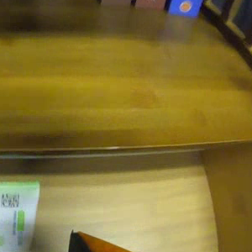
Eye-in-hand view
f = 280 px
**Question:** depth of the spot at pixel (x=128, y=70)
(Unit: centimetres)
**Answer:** I'd say 21.8 centimetres.

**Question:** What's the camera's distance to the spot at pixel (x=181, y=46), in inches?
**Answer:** That's 10.1 inches.

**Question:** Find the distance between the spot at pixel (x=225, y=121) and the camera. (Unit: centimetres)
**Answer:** It's 21.0 centimetres away.

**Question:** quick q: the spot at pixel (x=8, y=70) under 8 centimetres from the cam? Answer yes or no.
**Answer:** No

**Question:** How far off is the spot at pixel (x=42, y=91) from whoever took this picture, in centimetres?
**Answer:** It's about 18.4 centimetres away.

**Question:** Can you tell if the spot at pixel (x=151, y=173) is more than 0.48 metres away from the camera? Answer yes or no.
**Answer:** No

